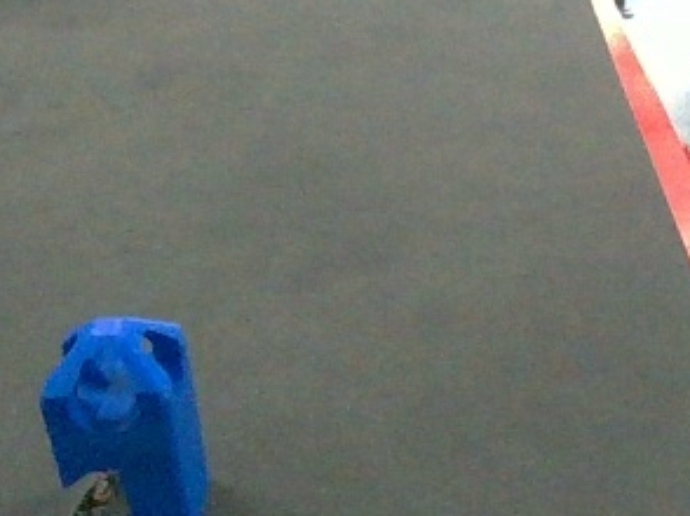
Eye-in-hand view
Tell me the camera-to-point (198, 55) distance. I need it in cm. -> 97.6 cm.
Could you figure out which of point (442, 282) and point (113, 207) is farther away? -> Point (113, 207).
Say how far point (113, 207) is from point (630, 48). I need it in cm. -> 55.4 cm.
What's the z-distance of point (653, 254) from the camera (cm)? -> 58.9 cm.
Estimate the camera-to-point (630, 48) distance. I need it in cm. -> 93.9 cm.
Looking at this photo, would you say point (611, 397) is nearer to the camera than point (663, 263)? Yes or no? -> Yes.
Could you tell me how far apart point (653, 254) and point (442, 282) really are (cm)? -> 14.4 cm.
